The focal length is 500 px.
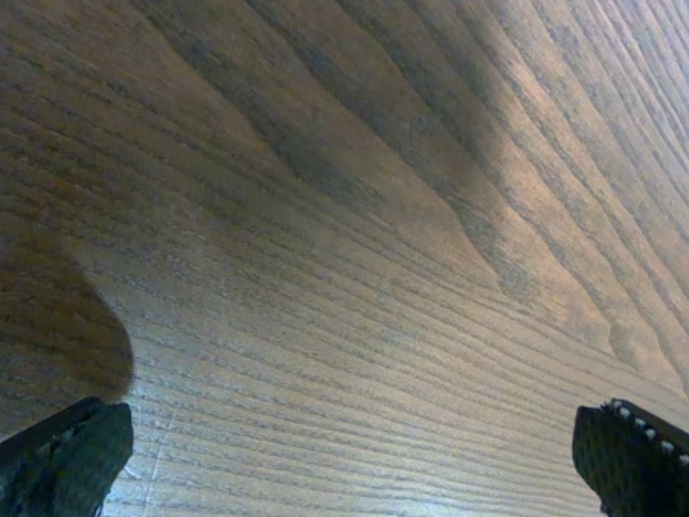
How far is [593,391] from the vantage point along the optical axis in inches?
8.30

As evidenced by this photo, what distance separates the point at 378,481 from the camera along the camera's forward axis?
15.4 centimetres

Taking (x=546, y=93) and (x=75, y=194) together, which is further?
(x=546, y=93)

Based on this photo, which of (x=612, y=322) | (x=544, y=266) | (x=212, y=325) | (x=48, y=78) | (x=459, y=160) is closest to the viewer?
(x=48, y=78)

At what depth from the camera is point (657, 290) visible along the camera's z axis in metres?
0.220

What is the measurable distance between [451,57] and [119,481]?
0.130 metres

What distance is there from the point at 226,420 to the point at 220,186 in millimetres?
56

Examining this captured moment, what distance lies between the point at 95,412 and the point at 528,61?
14.1cm

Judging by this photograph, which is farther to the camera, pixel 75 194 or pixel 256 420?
pixel 256 420

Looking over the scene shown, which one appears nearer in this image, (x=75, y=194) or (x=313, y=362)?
(x=75, y=194)

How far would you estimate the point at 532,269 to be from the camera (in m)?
0.168

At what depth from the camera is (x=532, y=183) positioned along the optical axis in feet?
0.517

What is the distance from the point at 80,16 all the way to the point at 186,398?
7.9 cm

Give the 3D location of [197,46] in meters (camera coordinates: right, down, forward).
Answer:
(-0.029, -0.041, 0.097)

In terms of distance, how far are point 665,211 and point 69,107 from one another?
22.1 centimetres

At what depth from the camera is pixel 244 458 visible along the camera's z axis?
0.412 ft

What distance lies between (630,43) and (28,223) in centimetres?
18.7

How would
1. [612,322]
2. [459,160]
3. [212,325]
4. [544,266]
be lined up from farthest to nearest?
[612,322]
[544,266]
[459,160]
[212,325]

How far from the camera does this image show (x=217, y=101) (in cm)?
10.1

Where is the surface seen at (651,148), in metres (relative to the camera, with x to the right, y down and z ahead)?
(0.121, -0.043, 0.189)

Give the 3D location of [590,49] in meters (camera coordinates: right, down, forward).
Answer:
(0.080, -0.068, 0.157)

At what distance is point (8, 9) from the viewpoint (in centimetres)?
8.1

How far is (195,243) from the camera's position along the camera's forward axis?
0.348 feet
